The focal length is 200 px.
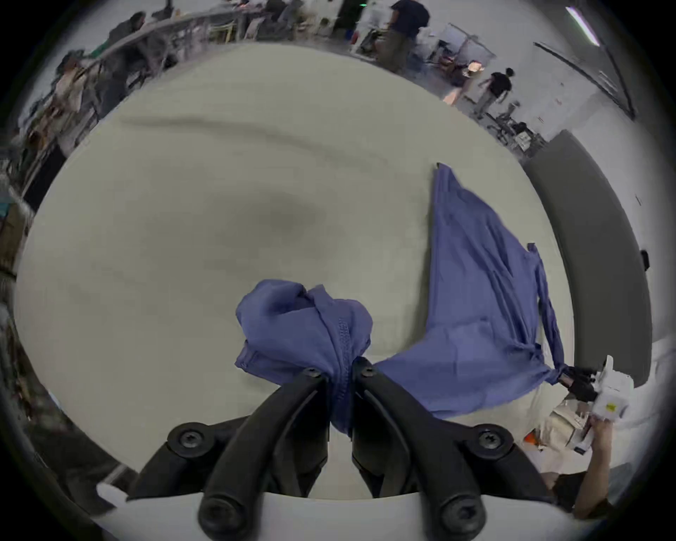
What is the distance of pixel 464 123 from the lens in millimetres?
662

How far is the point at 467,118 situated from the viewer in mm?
724
